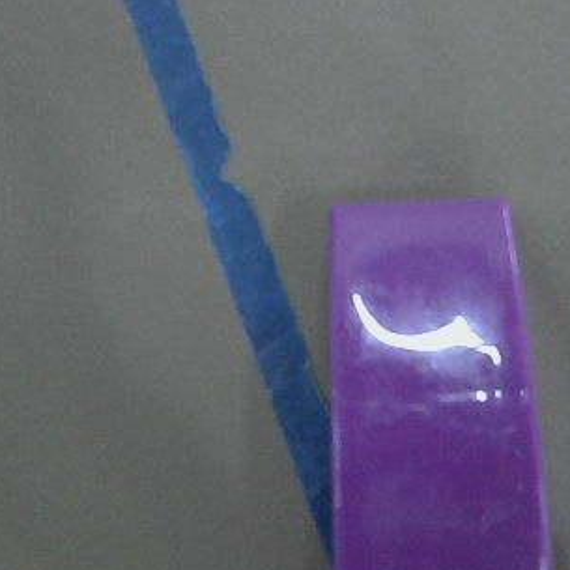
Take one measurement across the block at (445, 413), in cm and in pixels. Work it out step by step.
Real size ≈ 3.2 cm
Edges: (333, 416), (535, 411)
Size in pixels = √((535 − 333)² + (416 − 411)²) = 202 px
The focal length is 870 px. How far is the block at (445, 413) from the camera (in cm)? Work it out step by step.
Depth = focal length × real size ÷ size in pixels = 870 × 3.2 ÷ 202 = 13.8 cm
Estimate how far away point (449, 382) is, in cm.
13.9
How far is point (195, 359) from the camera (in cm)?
16.2
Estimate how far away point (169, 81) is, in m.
0.17
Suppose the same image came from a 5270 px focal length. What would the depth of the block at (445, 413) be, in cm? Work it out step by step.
Depth = focal length × real size ÷ size in pixels = 5270 × 3.2 ÷ 202 = 83.5 cm
